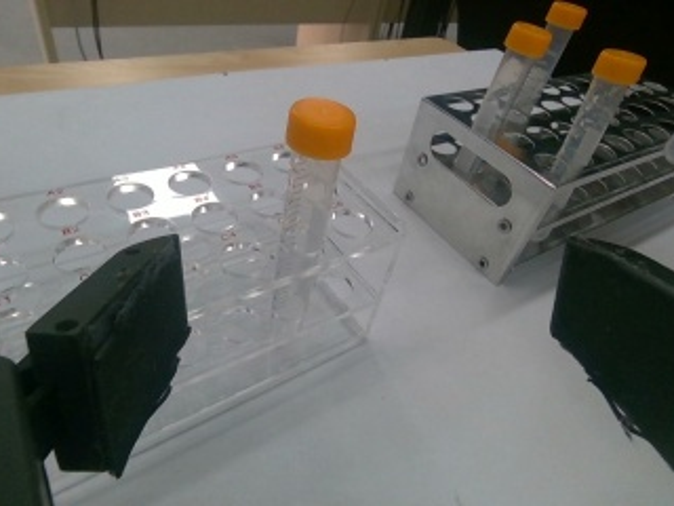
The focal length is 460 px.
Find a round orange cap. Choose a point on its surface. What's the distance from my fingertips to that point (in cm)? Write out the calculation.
Where the fingertips would meet: pixel (362, 261), depth: about 11.2 cm
Round orange cap: pixel (527, 39), depth: about 23.0 cm
Forward = object depth - fingertip depth = 23.0 - 11.2 = 11.8 cm
Right of the fingertips: about 9.4 cm
Down from the fingertips: about -11.0 cm
Total distance = sqrt(forward^2 + right^2 + down^2) = sqrt(11.8^2 + 9.4^2 + (-11.0)^2) = 18.7 cm
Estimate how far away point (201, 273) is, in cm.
14.7
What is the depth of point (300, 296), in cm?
18.5
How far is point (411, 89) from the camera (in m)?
0.476
